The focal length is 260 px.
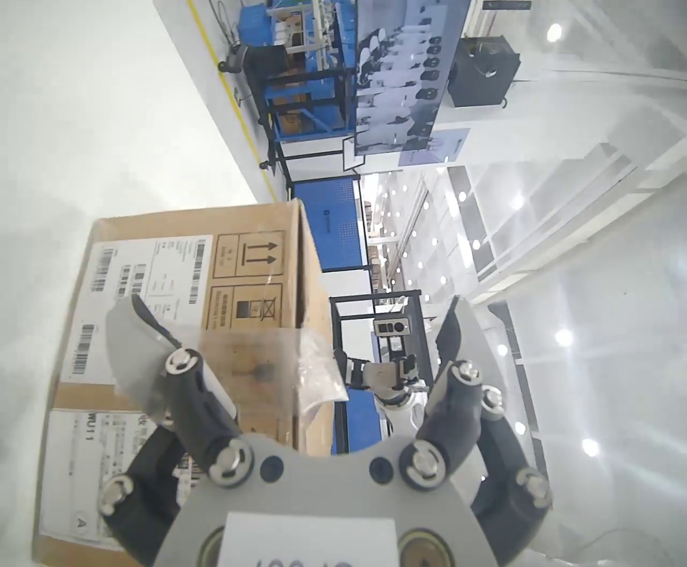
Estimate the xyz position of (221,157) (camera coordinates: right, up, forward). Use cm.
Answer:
(-17.8, 21.7, 42.0)

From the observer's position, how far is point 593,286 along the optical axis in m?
3.322

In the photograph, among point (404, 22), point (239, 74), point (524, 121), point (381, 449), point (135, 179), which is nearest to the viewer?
point (381, 449)

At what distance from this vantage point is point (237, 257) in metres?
0.166

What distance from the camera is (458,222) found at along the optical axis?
491.6cm

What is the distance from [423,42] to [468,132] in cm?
172.2

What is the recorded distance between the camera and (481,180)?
4.397 m

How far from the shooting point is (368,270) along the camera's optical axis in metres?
3.399

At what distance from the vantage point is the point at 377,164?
11.557 ft

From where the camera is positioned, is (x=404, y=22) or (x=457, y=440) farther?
(x=404, y=22)

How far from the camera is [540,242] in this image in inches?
146.03

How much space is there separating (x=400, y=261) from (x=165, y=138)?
5.692 meters

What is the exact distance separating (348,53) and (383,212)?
136.74 inches

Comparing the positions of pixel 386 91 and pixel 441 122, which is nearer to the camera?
pixel 386 91

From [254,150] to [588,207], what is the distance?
4.475 m

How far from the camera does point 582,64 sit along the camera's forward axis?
2607 millimetres

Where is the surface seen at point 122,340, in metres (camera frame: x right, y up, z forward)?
(-0.068, -0.017, 0.081)

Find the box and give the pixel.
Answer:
(177, 300)
